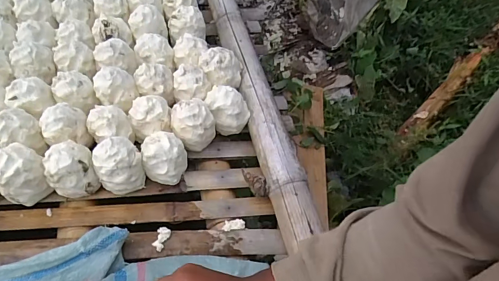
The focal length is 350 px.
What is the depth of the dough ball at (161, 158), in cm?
67.6
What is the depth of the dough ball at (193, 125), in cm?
70.3
